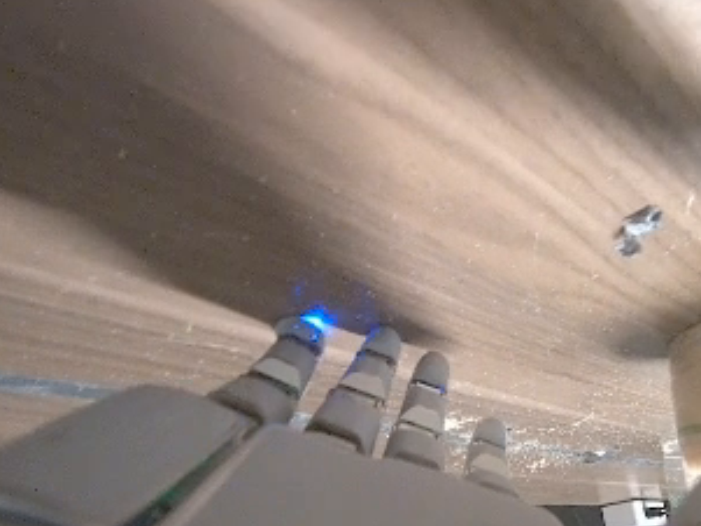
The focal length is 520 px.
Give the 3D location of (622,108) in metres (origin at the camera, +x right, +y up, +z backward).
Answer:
(0.051, 0.027, -0.092)

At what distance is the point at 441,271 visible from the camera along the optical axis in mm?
133

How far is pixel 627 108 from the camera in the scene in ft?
0.300

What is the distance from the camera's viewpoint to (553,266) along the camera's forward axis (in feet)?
0.434

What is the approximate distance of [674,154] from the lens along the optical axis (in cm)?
10.0

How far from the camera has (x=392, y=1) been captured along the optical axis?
79mm

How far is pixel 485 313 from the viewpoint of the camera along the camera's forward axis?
150mm

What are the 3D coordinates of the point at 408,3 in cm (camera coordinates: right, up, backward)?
(0.9, 3.4, -7.9)

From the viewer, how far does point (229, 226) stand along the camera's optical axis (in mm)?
118

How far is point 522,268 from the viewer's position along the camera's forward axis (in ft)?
0.436

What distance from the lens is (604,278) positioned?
5.43 inches

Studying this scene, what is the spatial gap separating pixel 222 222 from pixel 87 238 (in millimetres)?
26

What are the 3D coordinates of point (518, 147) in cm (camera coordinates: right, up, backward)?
(3.3, 2.1, -10.0)
